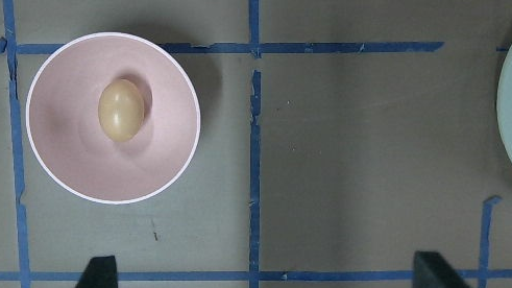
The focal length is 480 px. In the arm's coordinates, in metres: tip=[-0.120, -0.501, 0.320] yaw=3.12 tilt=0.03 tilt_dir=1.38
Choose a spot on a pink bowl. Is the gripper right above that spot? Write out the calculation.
Pink bowl: at (106, 170)
Spot straight below the gripper: (237, 108)
Error right in the picture ~ -0.126 m
Error up in the picture ~ -0.054 m
Picture right, in the arm's axes = (cos(yaw), sin(yaw)) = (cos(3.12), sin(3.12)) = (-1.000, 0.022)
Picture up, in the arm's axes = (-sin(yaw), cos(yaw)) = (-0.022, -1.000)
Move = error right * picture right + error up * picture up = -0.126 * (-1.000, 0.022) + (-0.054) * (-0.022, -1.000) = (0.127, 0.051) m
Goal = tip + move = (-0.120, -0.501) + (0.127, 0.051) = (0.007, -0.450) m
Distance to move = sqrt(0.127**2 + 0.051**2) = 0.137 m
Lined up (within 0.02 m)? 0.137 >= 0.02, so no
